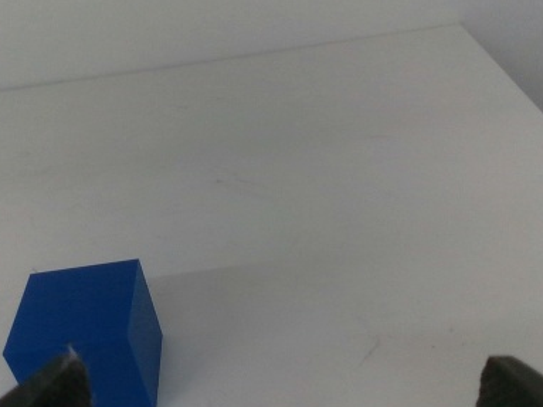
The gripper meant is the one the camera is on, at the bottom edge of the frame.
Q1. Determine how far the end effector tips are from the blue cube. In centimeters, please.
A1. 14.6 centimetres

